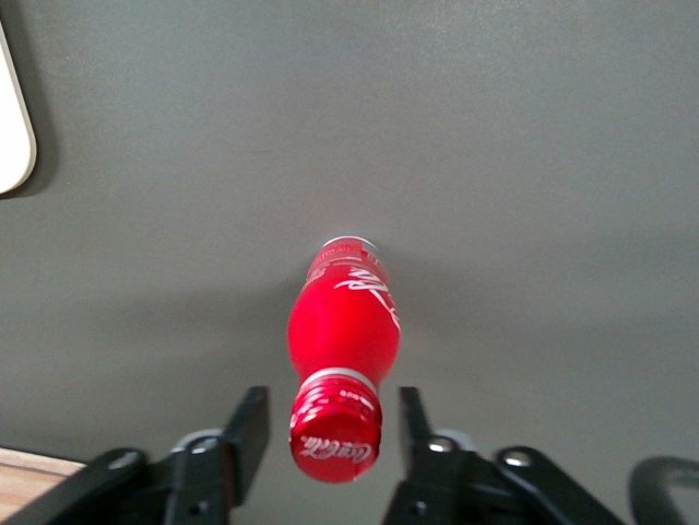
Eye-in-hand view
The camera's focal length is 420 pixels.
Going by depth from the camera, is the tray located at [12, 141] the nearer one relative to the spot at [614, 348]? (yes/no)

yes

